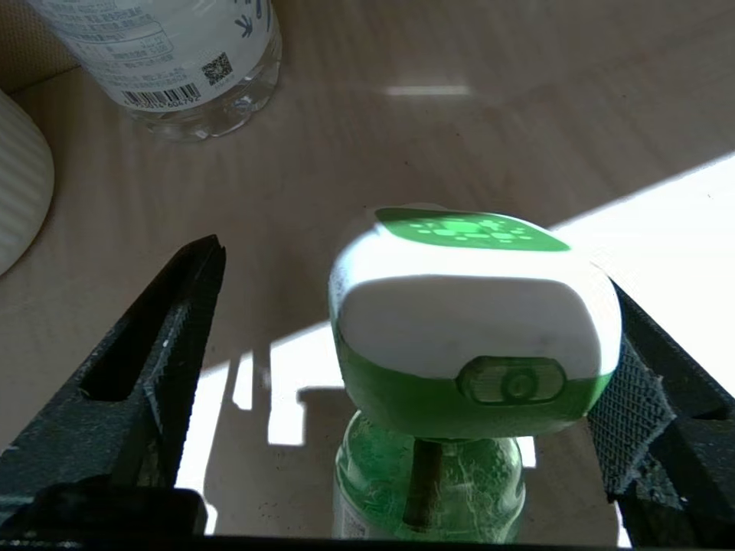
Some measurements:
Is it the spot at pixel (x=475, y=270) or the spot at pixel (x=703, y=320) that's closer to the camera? spot at pixel (x=475, y=270)
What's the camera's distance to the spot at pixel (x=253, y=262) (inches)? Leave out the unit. 7.0
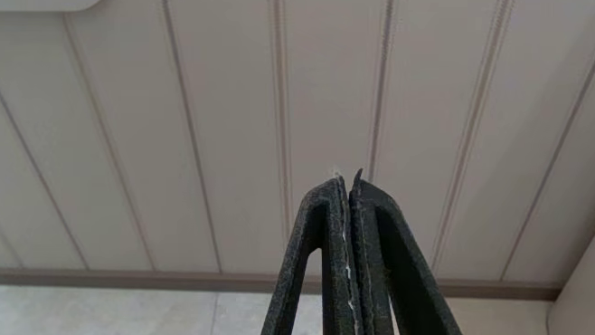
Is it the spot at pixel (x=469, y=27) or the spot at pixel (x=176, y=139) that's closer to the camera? spot at pixel (x=469, y=27)
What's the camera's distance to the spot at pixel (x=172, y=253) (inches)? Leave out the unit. 37.6
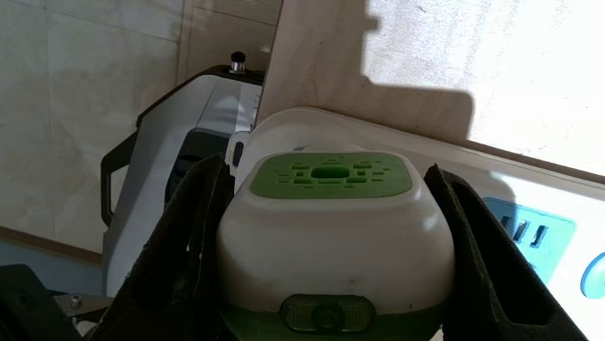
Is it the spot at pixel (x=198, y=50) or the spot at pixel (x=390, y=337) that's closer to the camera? spot at pixel (x=390, y=337)
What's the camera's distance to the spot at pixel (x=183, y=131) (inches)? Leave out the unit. 31.8
